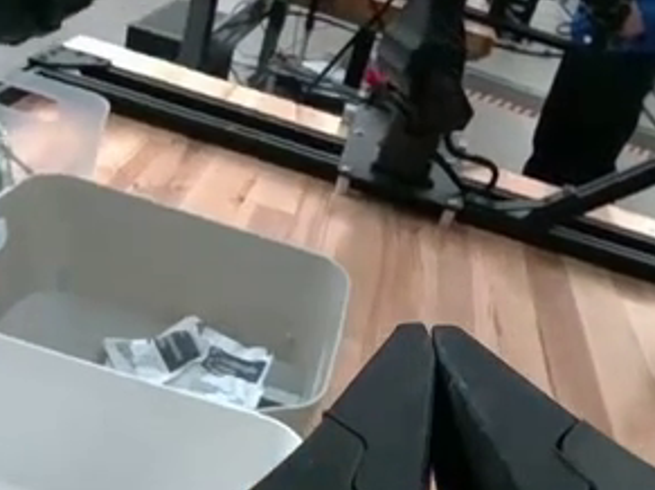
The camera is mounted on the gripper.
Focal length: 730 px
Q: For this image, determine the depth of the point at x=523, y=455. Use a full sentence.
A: In camera coordinates, the point at x=523, y=455 has a depth of 67 millimeters.
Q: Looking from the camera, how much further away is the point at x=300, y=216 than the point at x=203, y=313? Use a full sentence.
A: The difference in camera distance, the point at x=300, y=216 minus the point at x=203, y=313, is 186 millimeters.
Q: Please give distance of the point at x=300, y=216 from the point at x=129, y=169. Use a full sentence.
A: The point at x=300, y=216 and the point at x=129, y=169 sit about 151 millimeters from each other.
